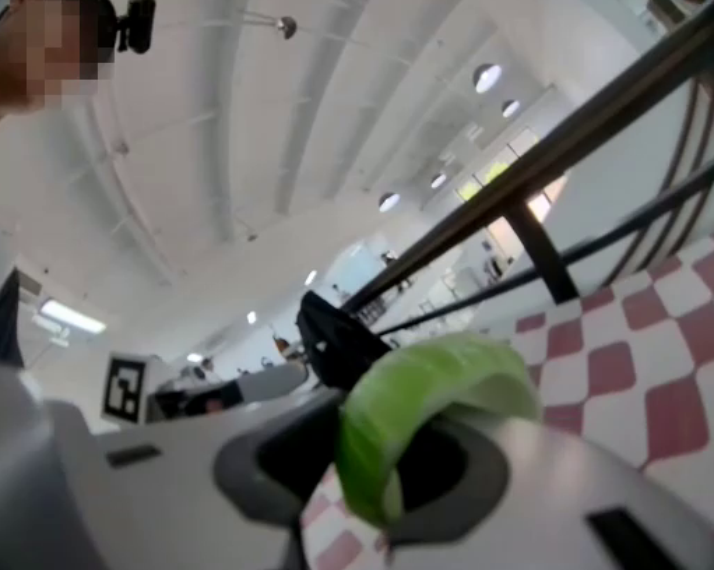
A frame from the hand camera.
Which one is more in the foreground, the spot at <526, 354> or the spot at <190, 327>? the spot at <526, 354>
How far is the spot at <264, 221> from where the picture was taken in feet? A rough figure will do. 13 feet
The spot at <224, 267> or the spot at <338, 288>, which one's closer? the spot at <224, 267>
I want to know how far the spot at <326, 113> is from the camera. Answer in feet. A rough figure will do. 9 feet
How far away does the spot at <344, 189> sit from the point where this was shot in feet? A rough figure will do. 16 feet
